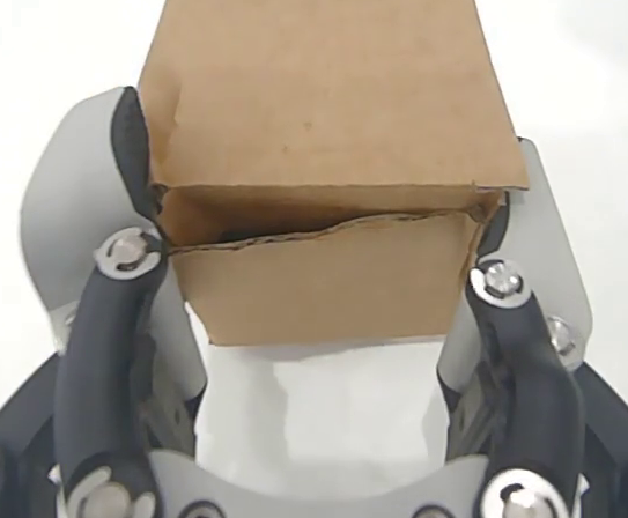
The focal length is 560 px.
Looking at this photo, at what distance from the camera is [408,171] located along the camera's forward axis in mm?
105

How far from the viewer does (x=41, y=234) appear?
91mm

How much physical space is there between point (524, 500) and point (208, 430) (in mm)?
138

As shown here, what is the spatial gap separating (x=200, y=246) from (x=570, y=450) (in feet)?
0.253

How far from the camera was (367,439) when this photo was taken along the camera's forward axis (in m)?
0.182

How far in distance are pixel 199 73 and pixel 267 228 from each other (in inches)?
1.55

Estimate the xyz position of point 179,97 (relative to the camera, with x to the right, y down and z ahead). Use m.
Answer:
(-0.030, -0.035, 0.118)

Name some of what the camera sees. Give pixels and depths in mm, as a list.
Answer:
- carton (324, 81): 119 mm

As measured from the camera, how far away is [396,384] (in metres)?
0.186

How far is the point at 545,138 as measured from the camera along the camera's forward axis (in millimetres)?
208

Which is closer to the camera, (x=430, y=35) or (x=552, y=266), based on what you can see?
(x=552, y=266)

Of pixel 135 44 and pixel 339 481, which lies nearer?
pixel 339 481

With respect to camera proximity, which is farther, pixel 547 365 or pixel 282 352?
pixel 282 352

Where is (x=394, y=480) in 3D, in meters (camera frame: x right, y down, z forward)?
(0.024, 0.064, 0.177)

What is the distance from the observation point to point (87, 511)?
6.4cm

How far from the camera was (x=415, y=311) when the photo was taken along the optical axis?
0.152 m

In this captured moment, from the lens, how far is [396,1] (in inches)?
5.09
